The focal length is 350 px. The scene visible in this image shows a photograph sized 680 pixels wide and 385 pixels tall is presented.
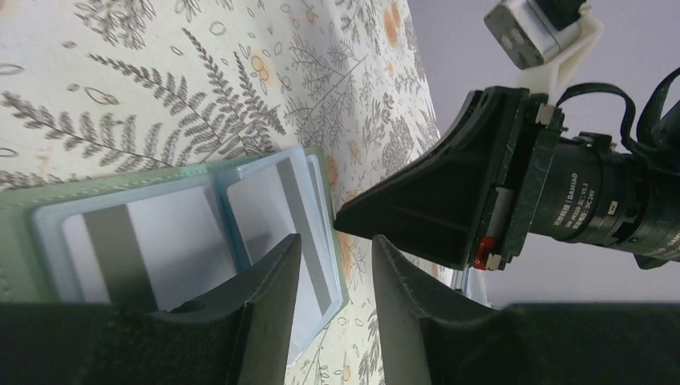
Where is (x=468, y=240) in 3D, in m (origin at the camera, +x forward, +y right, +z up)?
(0.186, 0.069, -0.024)

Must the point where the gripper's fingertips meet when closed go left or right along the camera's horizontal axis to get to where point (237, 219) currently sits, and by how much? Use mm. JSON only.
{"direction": "left", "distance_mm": 40}

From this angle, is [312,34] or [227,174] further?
[312,34]

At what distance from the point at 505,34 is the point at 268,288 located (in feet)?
0.65

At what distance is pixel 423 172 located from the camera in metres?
0.19

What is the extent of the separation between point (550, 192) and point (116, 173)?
19.5 centimetres

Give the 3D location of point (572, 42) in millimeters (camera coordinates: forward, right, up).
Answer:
(170, 115, 77)

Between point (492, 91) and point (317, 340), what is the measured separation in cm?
16.5

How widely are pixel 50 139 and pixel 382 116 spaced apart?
27.0cm

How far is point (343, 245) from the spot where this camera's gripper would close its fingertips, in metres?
0.09

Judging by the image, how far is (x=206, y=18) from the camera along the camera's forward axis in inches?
6.07

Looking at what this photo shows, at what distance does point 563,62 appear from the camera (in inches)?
6.83

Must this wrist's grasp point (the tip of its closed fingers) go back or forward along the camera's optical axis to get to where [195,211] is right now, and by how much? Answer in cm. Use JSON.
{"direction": "back", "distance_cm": 1.9}

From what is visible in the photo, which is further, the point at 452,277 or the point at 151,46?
the point at 452,277

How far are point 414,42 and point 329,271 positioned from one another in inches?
15.40

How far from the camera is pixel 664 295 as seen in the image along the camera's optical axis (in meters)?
0.62

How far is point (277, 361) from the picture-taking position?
0.312 feet

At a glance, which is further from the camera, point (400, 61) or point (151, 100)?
point (400, 61)

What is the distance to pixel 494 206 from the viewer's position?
18.4cm

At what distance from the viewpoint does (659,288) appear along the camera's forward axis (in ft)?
2.03

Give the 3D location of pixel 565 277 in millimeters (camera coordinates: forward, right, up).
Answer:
(670, 440, -160)

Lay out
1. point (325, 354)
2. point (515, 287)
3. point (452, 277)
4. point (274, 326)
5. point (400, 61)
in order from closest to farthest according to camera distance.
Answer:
point (274, 326) → point (325, 354) → point (400, 61) → point (452, 277) → point (515, 287)

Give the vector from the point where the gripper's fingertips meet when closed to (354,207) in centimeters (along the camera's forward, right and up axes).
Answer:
(6.0, 1.0, 1.2)

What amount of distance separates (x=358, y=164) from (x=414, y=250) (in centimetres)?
9.7

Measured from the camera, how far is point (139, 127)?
0.12 metres

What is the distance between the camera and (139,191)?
113 millimetres

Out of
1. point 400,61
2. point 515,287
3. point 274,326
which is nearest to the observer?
point 274,326
